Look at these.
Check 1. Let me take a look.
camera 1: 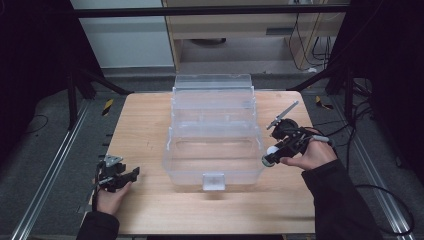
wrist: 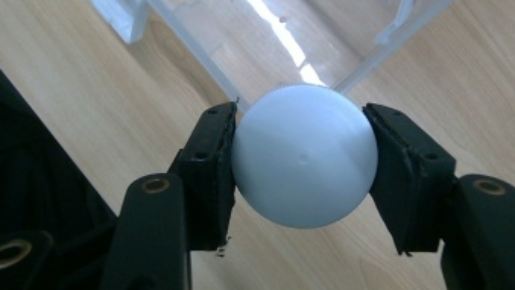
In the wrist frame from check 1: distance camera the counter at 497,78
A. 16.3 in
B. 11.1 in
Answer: B. 11.1 in
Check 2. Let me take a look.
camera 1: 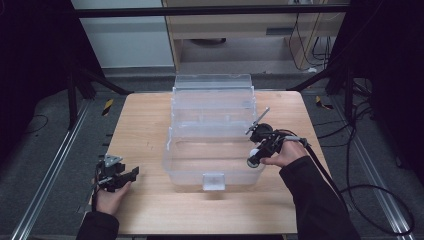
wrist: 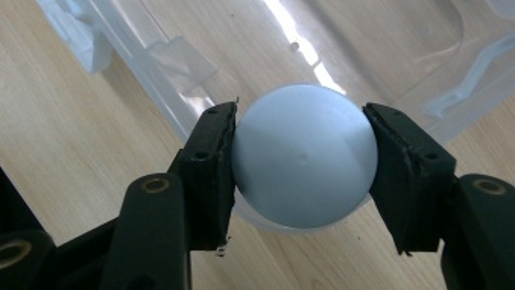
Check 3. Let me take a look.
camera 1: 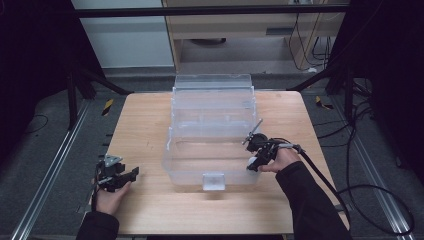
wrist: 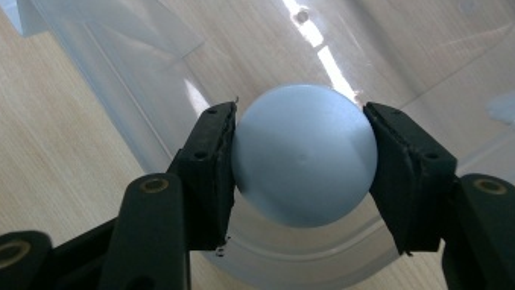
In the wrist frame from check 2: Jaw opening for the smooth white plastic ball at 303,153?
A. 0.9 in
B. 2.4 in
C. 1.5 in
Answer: C. 1.5 in
